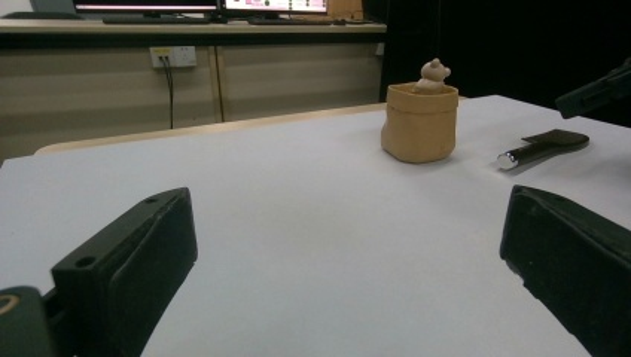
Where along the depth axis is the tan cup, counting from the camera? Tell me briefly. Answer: 34.3 cm, roughly.
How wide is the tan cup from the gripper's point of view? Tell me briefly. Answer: It's about 7.5 cm across.
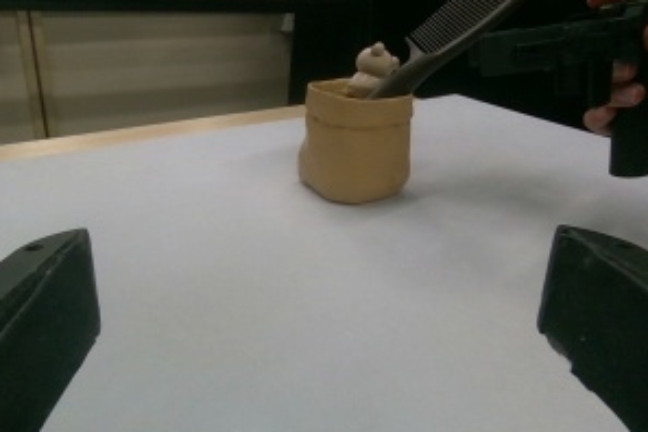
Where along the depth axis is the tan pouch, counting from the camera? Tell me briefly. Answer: 31.8 cm, roughly.
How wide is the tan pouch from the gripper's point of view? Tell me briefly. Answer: It's about 7.4 cm across.
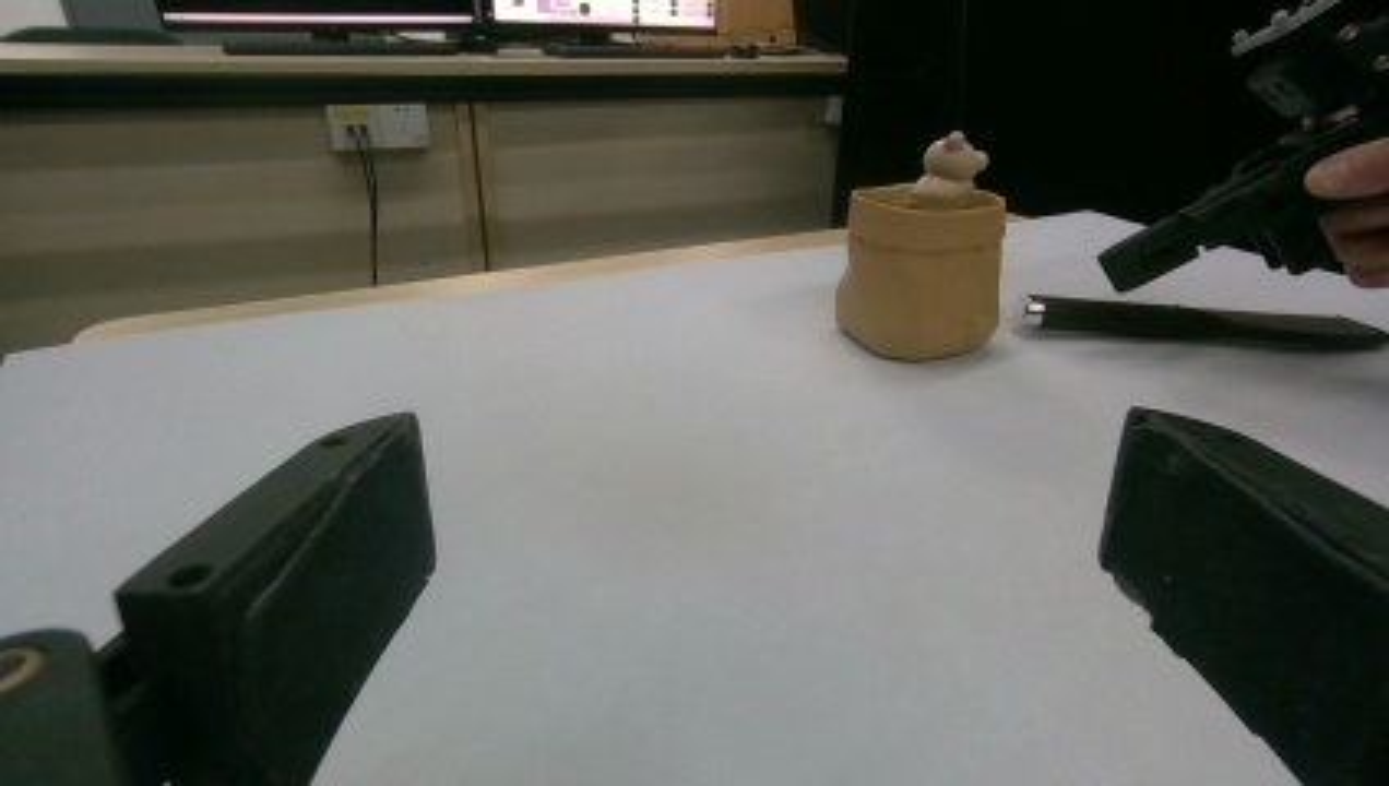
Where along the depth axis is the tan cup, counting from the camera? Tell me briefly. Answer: 34.4 cm, roughly.
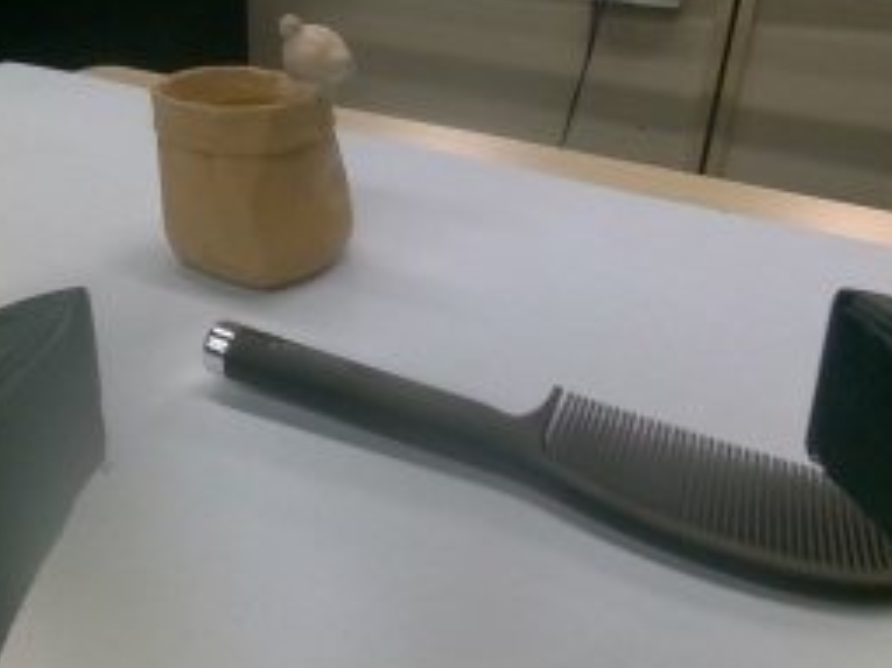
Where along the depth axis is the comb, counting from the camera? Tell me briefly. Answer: 20.8 cm, roughly.
